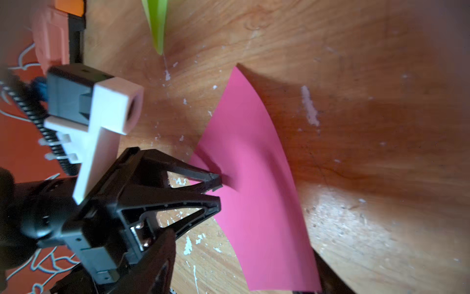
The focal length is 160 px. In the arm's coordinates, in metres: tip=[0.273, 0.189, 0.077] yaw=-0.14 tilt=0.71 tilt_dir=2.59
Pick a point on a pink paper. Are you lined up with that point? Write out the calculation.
Pink paper: at (239, 150)
Where the gripper would land if it went straight down: (275, 196)
Error right in the image ≈ -0.040 m
Error up in the image ≈ 0.032 m
Image right, in the arm's axes = (cos(yaw), sin(yaw)) = (cos(-0.14), sin(-0.14)) = (0.990, -0.140)
Image up, in the arm's axes = (-sin(yaw), cos(yaw)) = (0.140, 0.990)
Move = error right * image right + error up * image up = -0.040 * (0.990, -0.140) + 0.032 * (0.140, 0.990) = (-0.035, 0.037) m
New position = tip + move = (0.273, 0.189) + (-0.035, 0.037) = (0.238, 0.226) m
Distance to move = sqrt((-0.035)^2 + 0.037^2) = 0.051 m
Lined up (within 0.02 m)? 0.051 >= 0.02, so no
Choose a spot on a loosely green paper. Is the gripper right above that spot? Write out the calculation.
Loosely green paper: at (159, 10)
Where the gripper would land if it went straight down: (275, 196)
Error right in the image ≈ -0.150 m
Error up in the image ≈ 0.173 m
Image right, in the arm's axes = (cos(yaw), sin(yaw)) = (cos(-0.14), sin(-0.14)) = (0.990, -0.140)
Image up, in the arm's axes = (-sin(yaw), cos(yaw)) = (0.140, 0.990)
Move = error right * image right + error up * image up = -0.150 * (0.990, -0.140) + 0.173 * (0.140, 0.990) = (-0.124, 0.192) m
New position = tip + move = (0.273, 0.189) + (-0.124, 0.192) = (0.149, 0.381) m
Distance to move = sqrt((-0.124)^2 + 0.192^2) = 0.229 m
Lined up (within 0.02 m)? 0.229 >= 0.02, so no
